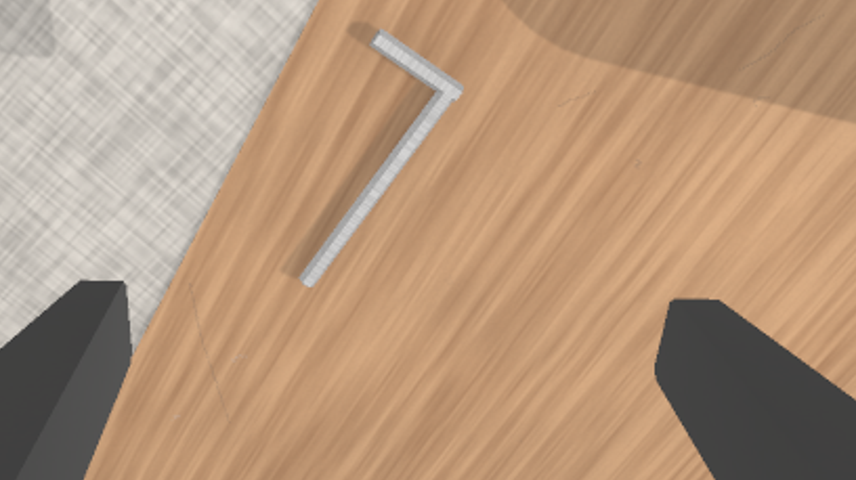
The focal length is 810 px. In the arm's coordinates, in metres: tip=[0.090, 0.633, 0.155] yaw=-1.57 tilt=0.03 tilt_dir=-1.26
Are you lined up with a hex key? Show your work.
Hex key: pixel (399, 151)
Spot straight below the gripper: (368, 171)
Error right in the picture ≈ 0.007 m
Error up in the picture ≈ 0.006 m
Picture right, in the arm's axes = (cos(yaw), sin(yaw)) = (cos(-1.57), sin(-1.57)) = (0.001, -1.000)
Picture up, in the arm's axes = (-sin(yaw), cos(yaw)) = (1.000, 0.001)
Move = error right × picture right + error up × picture up = 0.007 × (0.001, -1.000) + 0.006 × (1.000, 0.001) = (0.006, -0.007) m
Target = tip + move = (0.090, 0.633) + (0.006, -0.007) = (0.096, 0.626) m
Distance to move = √(0.006² + (-0.007)²) = 0.009 m
Lined up (within 0.02 m)? 0.009 < 0.02, so yes
